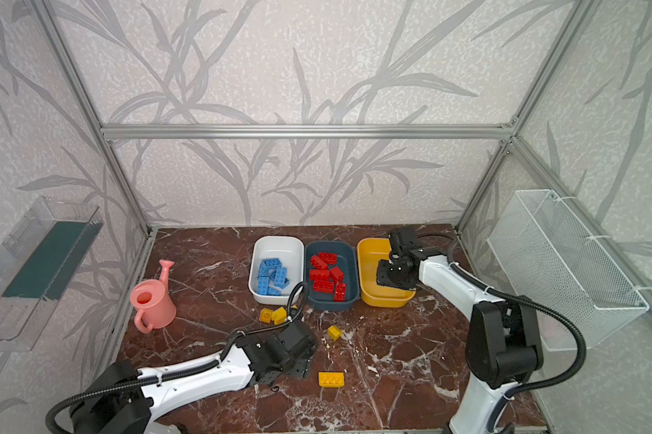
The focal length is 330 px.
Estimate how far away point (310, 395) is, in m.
0.851
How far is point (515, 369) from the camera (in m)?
0.510
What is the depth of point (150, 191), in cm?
114.3
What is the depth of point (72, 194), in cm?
87.6
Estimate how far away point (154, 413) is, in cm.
44.2
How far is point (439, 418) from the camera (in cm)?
82.3
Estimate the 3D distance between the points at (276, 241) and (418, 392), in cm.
60.9
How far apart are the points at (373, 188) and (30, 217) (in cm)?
96.7
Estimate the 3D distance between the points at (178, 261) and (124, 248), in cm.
19.3
